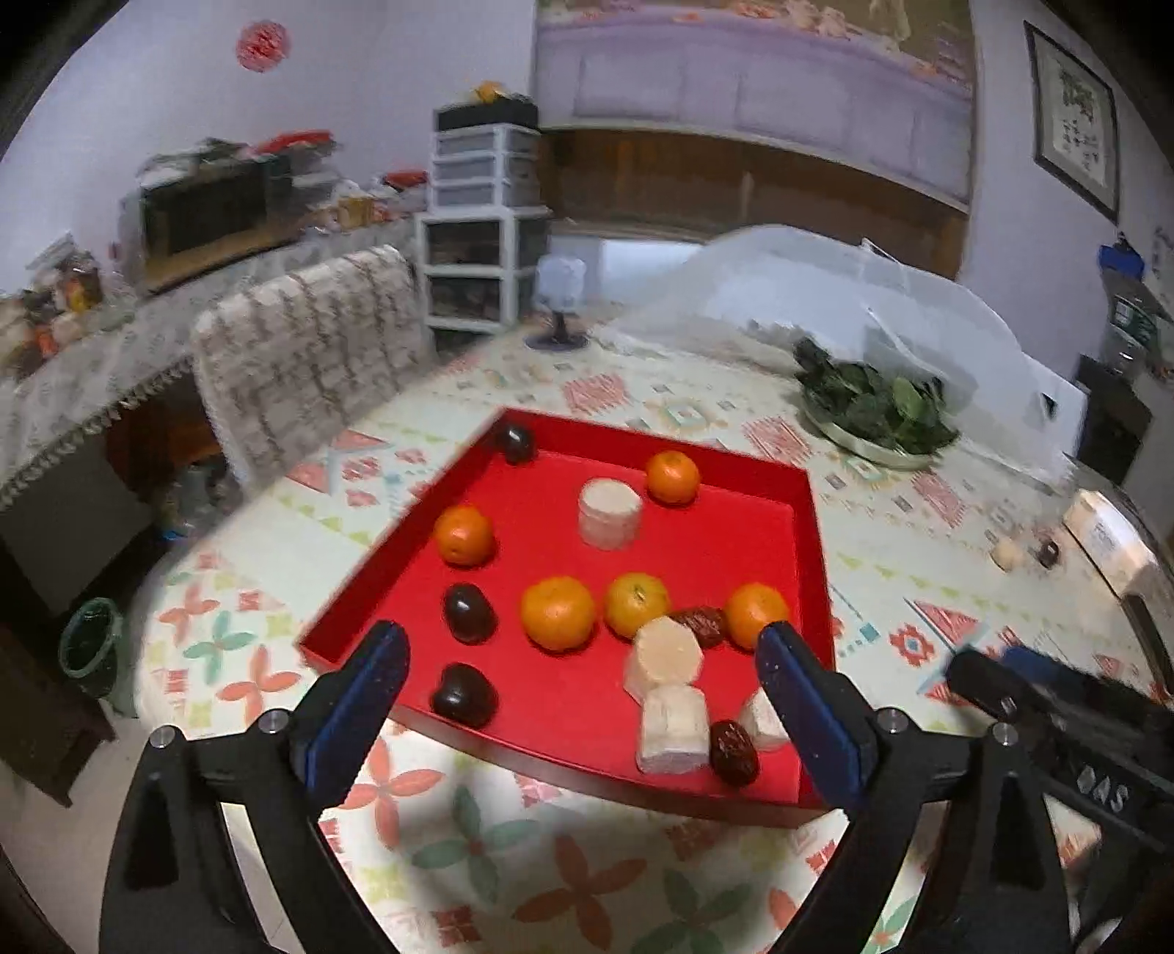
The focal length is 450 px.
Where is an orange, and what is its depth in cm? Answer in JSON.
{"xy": [556, 607], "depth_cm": 19.7}
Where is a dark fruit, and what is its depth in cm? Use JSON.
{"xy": [470, 617], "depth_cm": 20.1}
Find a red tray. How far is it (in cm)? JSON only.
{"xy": [564, 726], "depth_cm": 18.0}
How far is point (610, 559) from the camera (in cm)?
26.3
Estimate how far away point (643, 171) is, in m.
1.319
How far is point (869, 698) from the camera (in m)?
0.188
